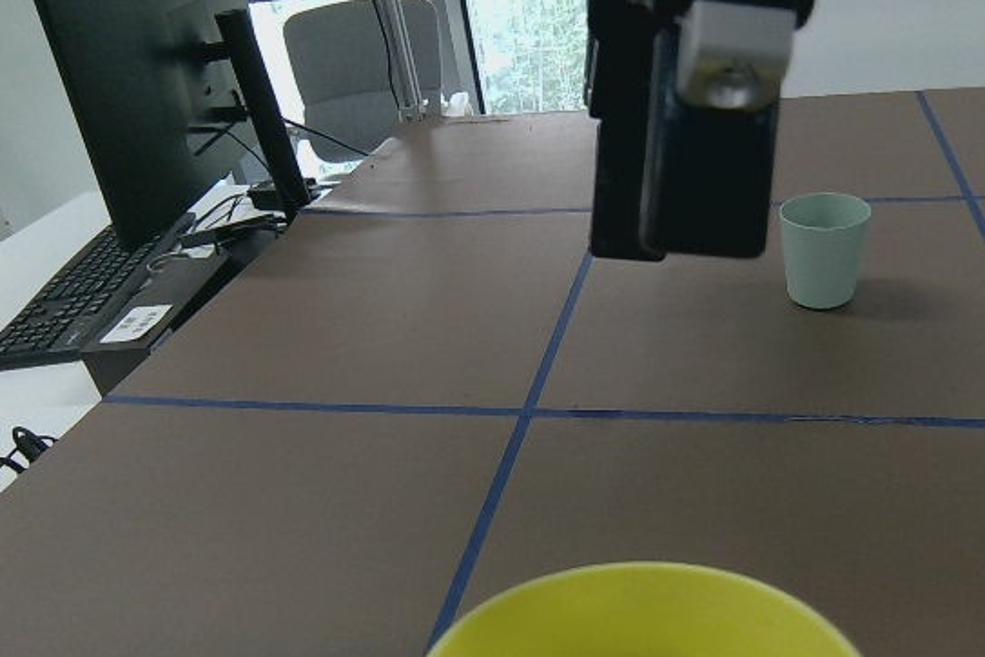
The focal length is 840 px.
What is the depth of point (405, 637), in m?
0.50
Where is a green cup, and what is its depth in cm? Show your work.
Pixel: (824, 225)
Edges: (825, 193), (825, 309)
Size in pixels = 309 - 193 = 116 px
Real size ~ 10.5 cm
Distance = focal length * real size / size in pixels = 840 * 10.5 / 116 = 76.0 cm
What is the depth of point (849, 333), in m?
0.72
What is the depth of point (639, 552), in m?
0.53
